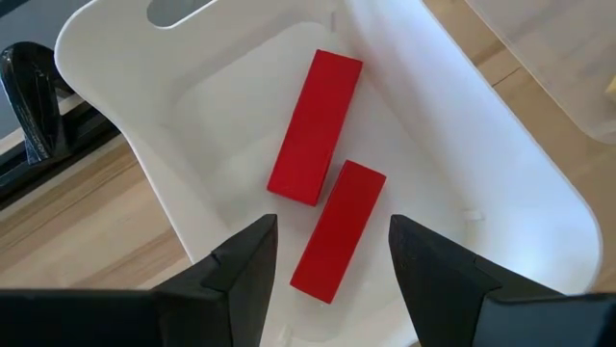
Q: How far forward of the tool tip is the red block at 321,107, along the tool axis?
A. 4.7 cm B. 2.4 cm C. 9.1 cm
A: C. 9.1 cm
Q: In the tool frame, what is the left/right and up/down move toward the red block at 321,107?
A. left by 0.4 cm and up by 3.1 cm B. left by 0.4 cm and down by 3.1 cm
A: A. left by 0.4 cm and up by 3.1 cm
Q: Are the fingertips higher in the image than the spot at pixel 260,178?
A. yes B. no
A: B. no
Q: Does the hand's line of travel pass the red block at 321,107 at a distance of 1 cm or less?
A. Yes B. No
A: B. No
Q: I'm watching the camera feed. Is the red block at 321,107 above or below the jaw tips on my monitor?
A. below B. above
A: B. above
